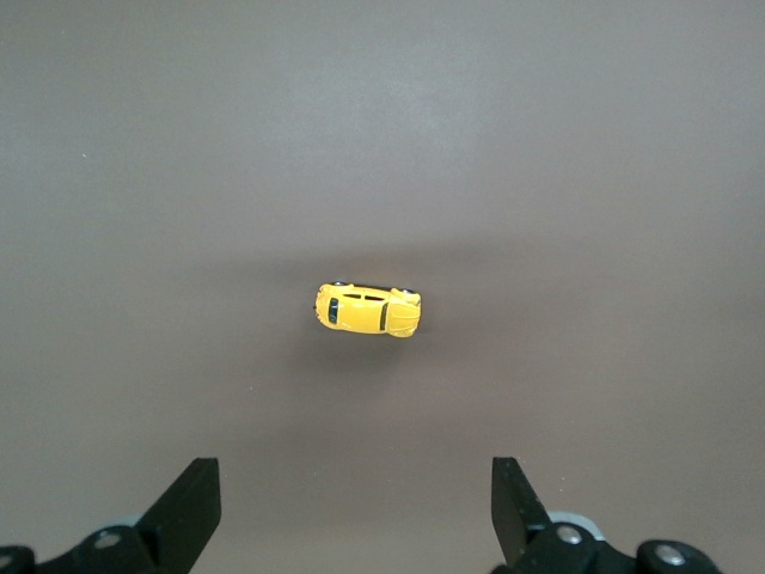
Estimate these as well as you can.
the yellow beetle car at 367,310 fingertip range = 0.29 m
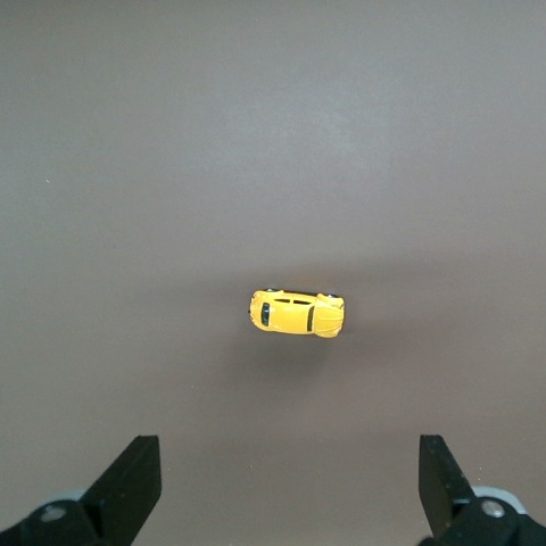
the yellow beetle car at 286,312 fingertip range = 0.32 m
